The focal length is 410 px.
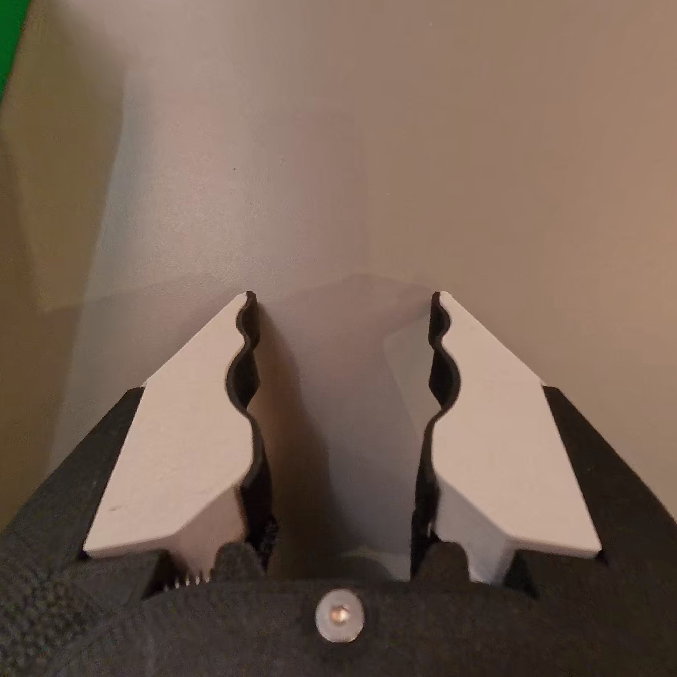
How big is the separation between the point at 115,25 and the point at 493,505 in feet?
0.794

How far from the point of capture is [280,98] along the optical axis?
174 mm

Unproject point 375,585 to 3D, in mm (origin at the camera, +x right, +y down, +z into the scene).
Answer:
(5, 32, 52)

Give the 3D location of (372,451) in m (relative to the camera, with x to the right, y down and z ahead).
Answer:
(0.012, 0.039, 0.141)

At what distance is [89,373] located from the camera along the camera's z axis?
0.150m

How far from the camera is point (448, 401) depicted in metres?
0.102

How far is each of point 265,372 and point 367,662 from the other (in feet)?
0.357

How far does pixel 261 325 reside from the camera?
0.152 m

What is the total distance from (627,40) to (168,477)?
9.59 inches

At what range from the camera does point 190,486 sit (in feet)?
0.228

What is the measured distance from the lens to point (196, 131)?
17.1 centimetres

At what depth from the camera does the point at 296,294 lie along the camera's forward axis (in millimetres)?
154

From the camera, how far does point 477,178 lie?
0.163 metres

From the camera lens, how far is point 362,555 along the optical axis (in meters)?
0.134

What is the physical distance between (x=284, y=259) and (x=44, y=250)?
94 millimetres

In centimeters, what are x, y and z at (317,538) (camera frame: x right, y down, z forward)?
(-0.7, 6.6, 13.5)
